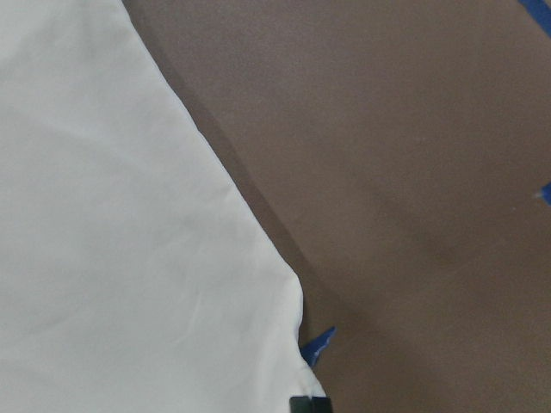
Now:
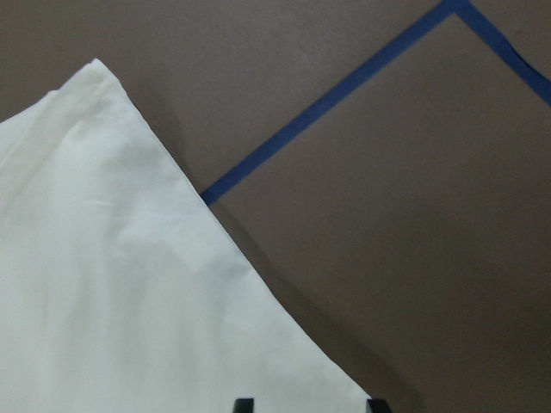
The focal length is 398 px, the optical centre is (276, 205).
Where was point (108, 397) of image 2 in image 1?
out of view
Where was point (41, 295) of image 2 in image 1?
out of view
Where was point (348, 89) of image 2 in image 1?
out of view
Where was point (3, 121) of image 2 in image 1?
out of view
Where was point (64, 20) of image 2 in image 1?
out of view
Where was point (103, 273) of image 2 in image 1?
out of view
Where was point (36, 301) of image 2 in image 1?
out of view
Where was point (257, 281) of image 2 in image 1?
out of view
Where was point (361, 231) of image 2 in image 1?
out of view
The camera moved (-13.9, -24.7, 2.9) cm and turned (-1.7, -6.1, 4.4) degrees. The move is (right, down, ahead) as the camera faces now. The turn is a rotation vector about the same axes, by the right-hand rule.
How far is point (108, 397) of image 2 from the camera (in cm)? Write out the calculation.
In image 1: out of view, so can't triangulate
Depth ≈ 24.6 cm
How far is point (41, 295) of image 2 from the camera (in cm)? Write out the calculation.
In image 1: out of view, so can't triangulate
Depth ≈ 27.1 cm
